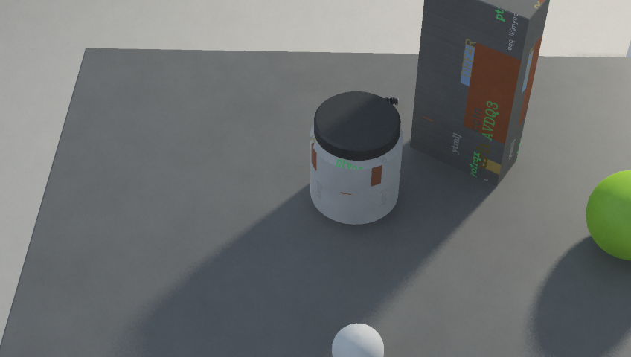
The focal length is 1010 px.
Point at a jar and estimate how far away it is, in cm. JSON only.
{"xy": [356, 158], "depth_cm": 81.6}
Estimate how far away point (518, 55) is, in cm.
80.1
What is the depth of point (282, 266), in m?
0.85
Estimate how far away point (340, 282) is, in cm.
83.6
